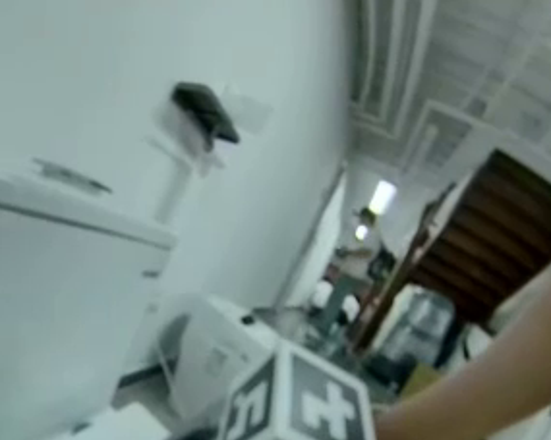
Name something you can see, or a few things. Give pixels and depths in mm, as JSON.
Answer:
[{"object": "small dark fitting", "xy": [205, 116], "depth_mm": 888}]

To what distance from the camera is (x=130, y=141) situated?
2.246ft

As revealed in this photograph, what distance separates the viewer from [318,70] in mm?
1819

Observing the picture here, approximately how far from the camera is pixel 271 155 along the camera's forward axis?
1.617 m

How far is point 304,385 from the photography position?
0.128 meters

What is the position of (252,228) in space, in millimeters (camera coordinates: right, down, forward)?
(-132, 48, 1758)

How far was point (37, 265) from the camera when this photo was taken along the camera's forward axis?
7.20 inches

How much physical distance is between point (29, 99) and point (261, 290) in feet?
7.932

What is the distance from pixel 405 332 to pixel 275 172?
2362 mm

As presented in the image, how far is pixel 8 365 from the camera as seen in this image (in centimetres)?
16.3

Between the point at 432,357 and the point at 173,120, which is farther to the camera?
the point at 432,357

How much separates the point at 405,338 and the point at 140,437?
3.270 metres

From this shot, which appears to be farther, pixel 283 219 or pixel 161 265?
pixel 283 219

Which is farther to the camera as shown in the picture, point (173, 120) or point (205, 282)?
point (205, 282)

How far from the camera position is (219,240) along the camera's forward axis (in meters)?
1.381

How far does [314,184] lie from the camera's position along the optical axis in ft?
9.429

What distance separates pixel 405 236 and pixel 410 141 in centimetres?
172.9

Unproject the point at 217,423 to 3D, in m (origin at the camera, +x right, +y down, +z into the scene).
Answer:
(-0.040, 0.169, 0.202)
